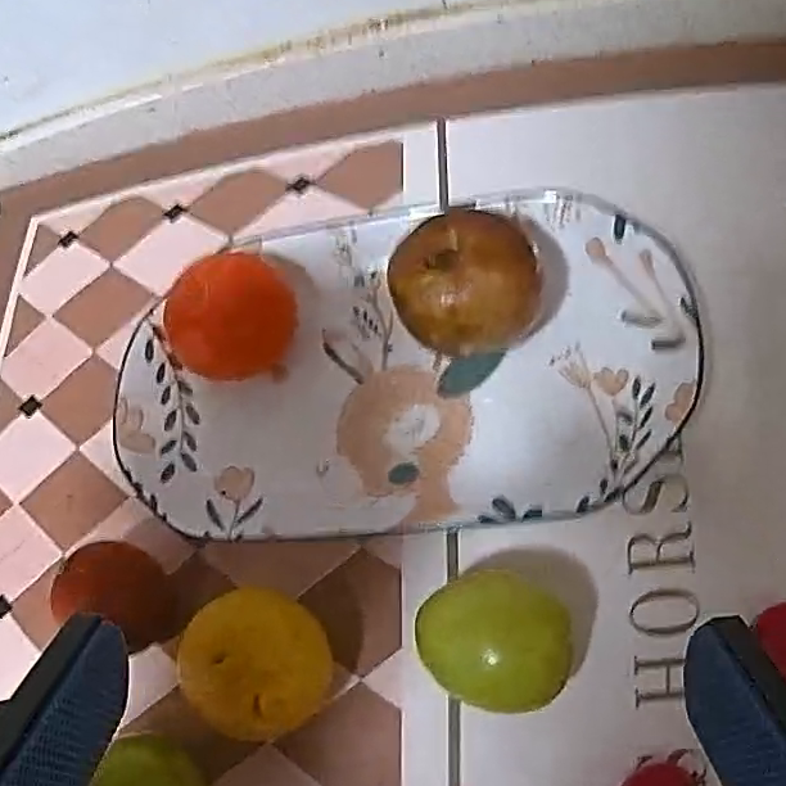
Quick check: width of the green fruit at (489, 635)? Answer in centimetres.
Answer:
5.7
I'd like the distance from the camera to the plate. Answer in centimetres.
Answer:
36.2
